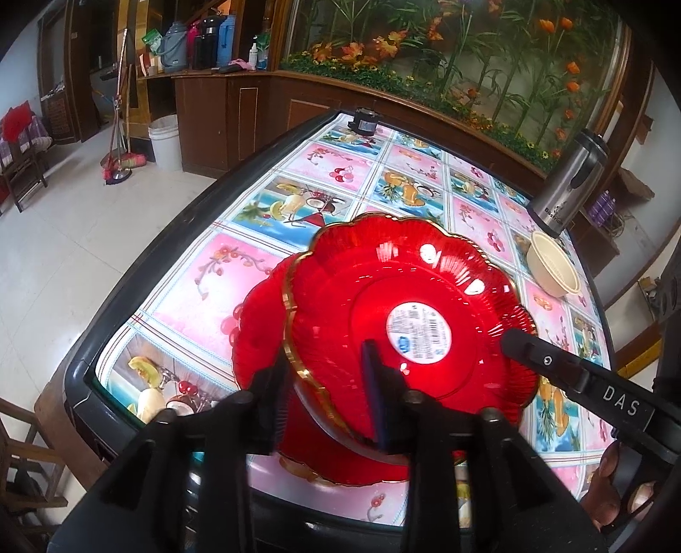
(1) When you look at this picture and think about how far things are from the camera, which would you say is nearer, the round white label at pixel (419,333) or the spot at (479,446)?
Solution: the spot at (479,446)
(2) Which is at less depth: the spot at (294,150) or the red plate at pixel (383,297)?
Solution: the red plate at pixel (383,297)
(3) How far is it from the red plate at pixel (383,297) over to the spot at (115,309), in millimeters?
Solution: approx. 253 millimeters
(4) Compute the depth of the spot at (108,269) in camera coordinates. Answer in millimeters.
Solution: approx. 1010 millimeters
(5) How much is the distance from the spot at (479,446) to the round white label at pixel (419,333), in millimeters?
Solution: approx. 97 millimeters
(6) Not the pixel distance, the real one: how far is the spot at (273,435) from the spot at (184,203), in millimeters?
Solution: approx. 1625 millimeters
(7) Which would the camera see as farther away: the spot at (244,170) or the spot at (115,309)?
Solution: the spot at (244,170)
